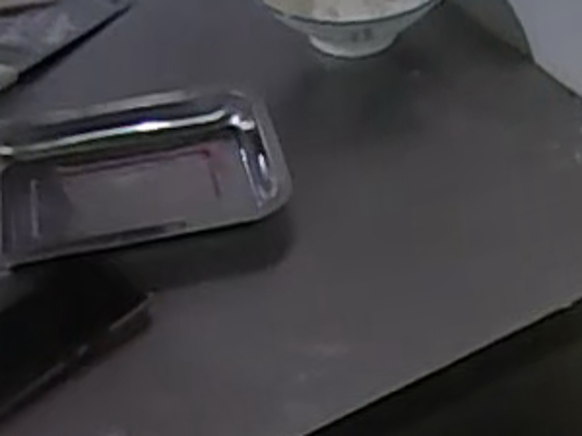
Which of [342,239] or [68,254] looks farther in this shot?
[342,239]

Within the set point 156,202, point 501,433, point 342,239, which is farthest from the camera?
point 342,239

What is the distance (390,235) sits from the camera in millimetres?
1031

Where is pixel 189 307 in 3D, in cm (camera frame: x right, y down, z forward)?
(-7.4, 6.5, 82.0)

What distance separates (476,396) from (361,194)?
27.1cm

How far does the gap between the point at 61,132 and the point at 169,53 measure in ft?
0.595

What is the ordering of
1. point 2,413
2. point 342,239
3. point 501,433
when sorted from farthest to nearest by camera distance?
point 342,239
point 501,433
point 2,413

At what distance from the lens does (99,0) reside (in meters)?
1.054

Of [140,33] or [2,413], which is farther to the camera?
[140,33]

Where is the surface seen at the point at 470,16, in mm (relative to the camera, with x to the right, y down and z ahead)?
(163, -183, 993)

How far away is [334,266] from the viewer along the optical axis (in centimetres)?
105.2

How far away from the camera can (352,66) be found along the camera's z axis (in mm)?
1016

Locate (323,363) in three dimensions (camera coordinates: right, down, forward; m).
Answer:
(0.022, 0.100, 0.774)

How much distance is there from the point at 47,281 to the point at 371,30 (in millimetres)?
361

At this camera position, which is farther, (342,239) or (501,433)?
(342,239)

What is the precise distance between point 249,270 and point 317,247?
0.189 metres

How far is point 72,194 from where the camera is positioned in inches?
36.77

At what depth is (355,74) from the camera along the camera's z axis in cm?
102.3

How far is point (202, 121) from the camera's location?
93.6cm

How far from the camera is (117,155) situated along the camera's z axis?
3.055 feet

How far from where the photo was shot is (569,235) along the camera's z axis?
100.3cm

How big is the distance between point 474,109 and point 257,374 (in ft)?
1.208

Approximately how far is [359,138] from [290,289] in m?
0.264
